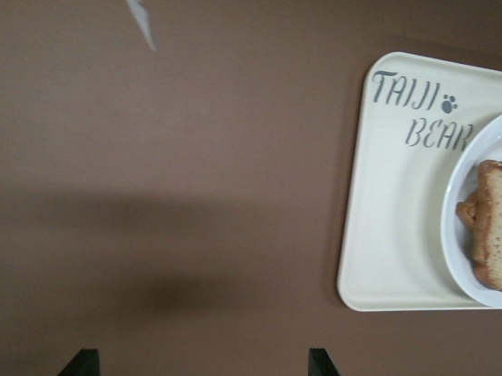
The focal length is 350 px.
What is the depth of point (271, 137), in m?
0.33
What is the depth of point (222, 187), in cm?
33.1
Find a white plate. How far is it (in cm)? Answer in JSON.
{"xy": [495, 142], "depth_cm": 37.3}
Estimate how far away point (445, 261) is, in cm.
39.8
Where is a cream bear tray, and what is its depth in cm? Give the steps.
Position in the image: (426, 106)
Opposite edges: (409, 309), (445, 61)
Size in pixels = √((445 - 409)² + (309 - 61)²) = 251 px
Real size ≈ 26.8 cm
Distance from the camera = focal length · real size / size in pixels = 350 · 26.8 / 251 = 37.4 cm
